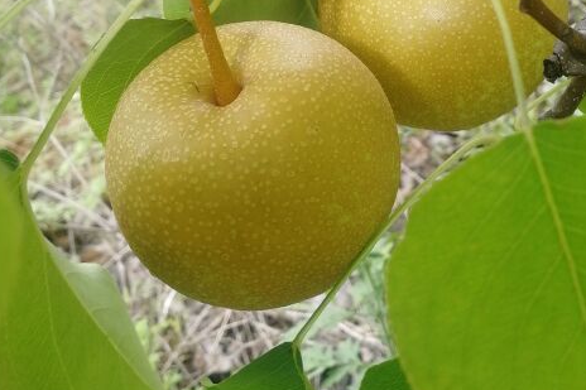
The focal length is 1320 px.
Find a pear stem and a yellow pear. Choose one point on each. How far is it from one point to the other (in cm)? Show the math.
Pear stem: at (205, 15), depth ≈ 33.5 cm
Yellow pear: at (253, 167), depth ≈ 32.9 cm
Difference in the image plane ≈ 4.0 cm
Depth difference = 33.5 − 32.9 = 0.6 cm
Straight-line distance = √(difference in the image plane² + depth difference²) = √(4.0² + 0.6²) = 4.0 cm
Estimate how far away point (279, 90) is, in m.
0.338
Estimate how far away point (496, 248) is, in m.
0.286
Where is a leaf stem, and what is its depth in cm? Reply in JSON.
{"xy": [95, 58], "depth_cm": 36.9}
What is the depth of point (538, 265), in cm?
28.6
